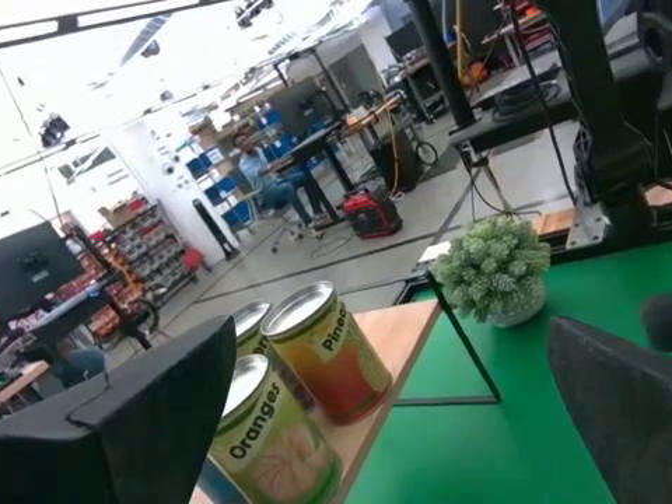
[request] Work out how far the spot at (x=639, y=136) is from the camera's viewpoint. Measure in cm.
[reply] 52.7 cm.
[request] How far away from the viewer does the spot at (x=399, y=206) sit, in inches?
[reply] 176.7 in.
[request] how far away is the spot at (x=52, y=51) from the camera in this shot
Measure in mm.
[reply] 4330 mm.
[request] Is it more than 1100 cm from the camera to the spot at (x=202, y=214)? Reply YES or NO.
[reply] NO.
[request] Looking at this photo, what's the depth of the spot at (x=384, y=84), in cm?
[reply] 543.9 cm.
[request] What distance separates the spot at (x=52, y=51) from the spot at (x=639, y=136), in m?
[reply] 5.162 m.
